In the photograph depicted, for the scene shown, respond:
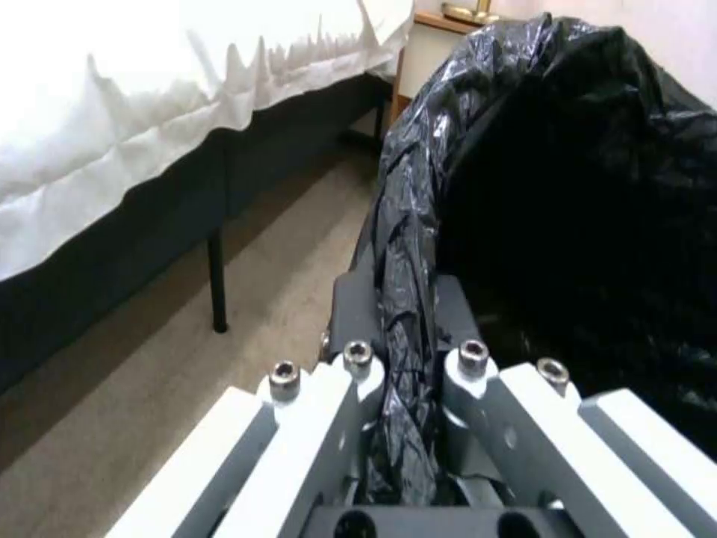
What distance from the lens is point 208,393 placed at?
611 mm

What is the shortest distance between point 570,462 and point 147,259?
496mm

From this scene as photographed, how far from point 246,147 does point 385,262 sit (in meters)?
0.537

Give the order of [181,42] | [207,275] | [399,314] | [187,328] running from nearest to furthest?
[399,314]
[181,42]
[187,328]
[207,275]

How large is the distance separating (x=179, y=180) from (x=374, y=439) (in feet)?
1.501

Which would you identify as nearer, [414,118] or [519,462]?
[519,462]

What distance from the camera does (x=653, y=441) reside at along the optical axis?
6.8 cm

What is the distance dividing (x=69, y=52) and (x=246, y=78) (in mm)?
214

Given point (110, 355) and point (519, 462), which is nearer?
point (519, 462)

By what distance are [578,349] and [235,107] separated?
42.0 centimetres

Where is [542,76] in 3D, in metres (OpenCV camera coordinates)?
(0.071, -0.055, 0.139)

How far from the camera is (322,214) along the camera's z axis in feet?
3.559

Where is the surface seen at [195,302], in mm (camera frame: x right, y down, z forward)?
(-340, 54, 750)

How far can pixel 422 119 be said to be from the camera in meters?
0.123

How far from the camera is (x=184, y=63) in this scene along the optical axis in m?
0.361

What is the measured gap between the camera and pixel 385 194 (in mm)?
119

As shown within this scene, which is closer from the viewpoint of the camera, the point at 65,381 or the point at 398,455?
the point at 398,455

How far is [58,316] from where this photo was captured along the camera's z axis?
36.0 cm

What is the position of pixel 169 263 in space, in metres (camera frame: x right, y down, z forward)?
(-0.263, -0.005, 0.498)

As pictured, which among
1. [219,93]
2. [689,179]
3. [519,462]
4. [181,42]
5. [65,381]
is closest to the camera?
[519,462]

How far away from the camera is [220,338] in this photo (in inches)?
27.37

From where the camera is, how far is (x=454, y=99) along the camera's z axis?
0.404ft

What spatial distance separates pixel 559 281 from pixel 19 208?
0.363 meters
